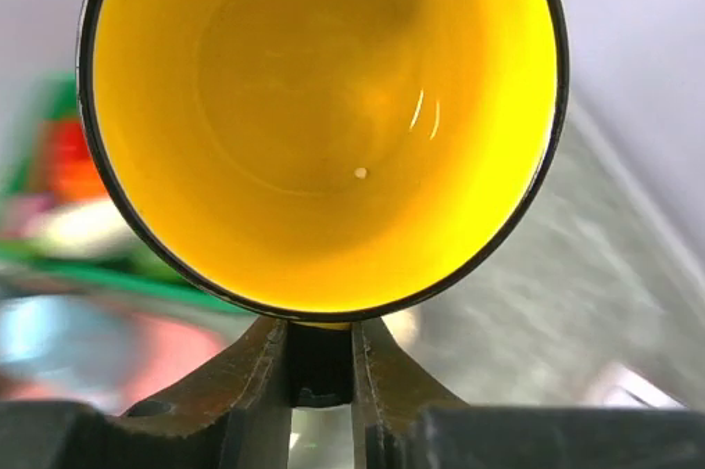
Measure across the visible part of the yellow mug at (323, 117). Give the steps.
Real span ≈ 8.6 cm
Edge pixels: (82, 117), (562, 117)
Apparent span = 562 − 82 = 480 px
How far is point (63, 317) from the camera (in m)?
0.474
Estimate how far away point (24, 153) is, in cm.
64.4
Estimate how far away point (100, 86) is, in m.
0.094
